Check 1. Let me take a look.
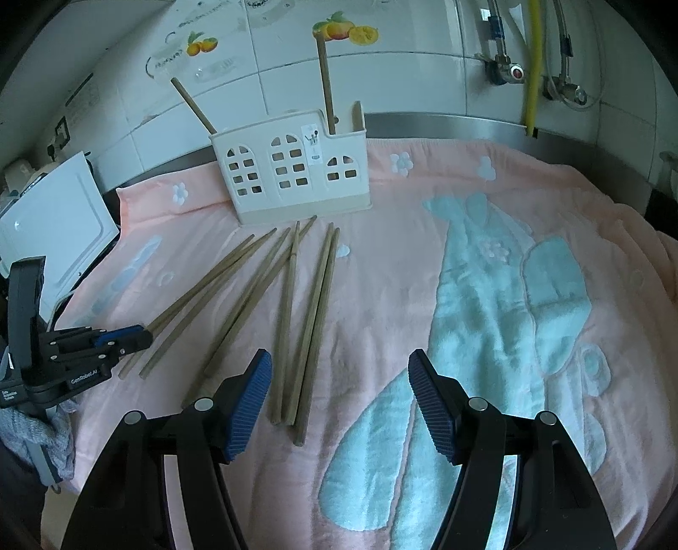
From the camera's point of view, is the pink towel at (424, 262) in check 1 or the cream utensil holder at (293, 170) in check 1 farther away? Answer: the cream utensil holder
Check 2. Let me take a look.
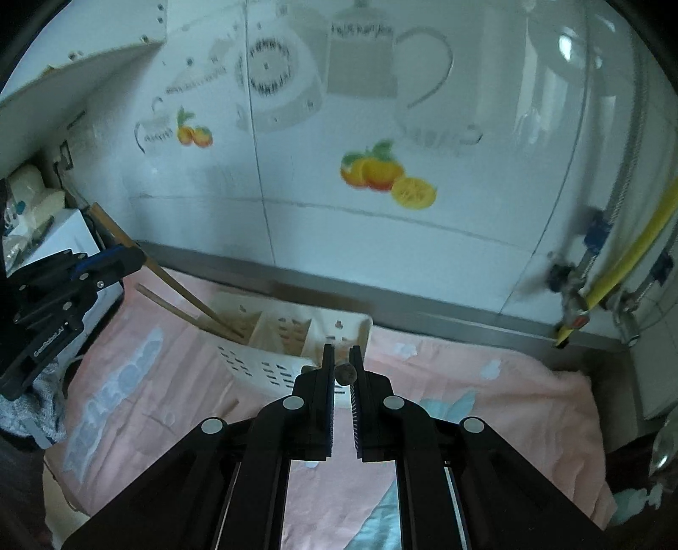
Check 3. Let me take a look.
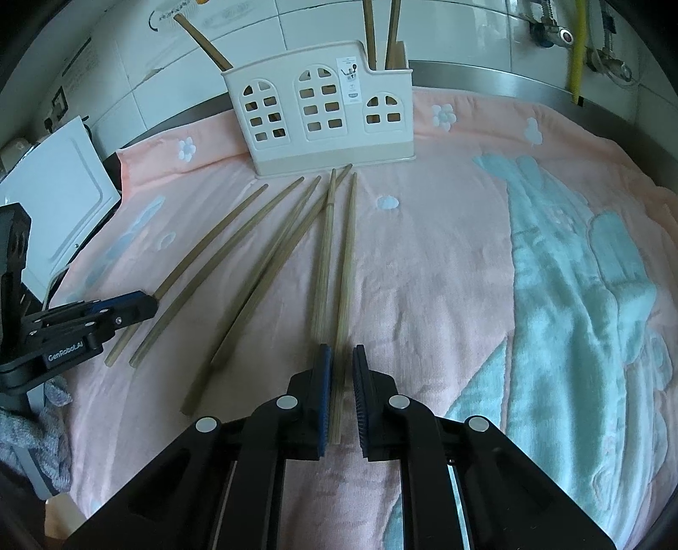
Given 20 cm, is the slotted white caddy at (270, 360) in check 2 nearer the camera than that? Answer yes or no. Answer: no
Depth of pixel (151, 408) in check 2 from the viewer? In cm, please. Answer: ~31.2 cm
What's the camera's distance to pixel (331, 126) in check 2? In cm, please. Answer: ~21.6 cm
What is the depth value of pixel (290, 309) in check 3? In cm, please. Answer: ~15.4 cm
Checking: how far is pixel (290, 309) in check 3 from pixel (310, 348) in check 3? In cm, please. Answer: ~3.0 cm
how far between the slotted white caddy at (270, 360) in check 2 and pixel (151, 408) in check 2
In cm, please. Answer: ~26.9 cm
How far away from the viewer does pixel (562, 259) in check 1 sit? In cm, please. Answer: ~21.7 cm
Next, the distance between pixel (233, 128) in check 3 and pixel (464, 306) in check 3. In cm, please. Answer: ~39.1 cm
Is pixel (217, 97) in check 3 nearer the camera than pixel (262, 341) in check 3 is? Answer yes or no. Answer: no
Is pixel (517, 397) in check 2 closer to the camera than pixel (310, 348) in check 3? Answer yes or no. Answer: no
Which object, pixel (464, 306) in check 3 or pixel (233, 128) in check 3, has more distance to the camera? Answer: pixel (233, 128) in check 3
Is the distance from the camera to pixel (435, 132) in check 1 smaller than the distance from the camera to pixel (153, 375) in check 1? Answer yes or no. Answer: no
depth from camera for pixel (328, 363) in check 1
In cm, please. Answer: ~18.1 cm
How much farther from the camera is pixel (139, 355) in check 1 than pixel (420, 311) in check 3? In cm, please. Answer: 6.5 cm
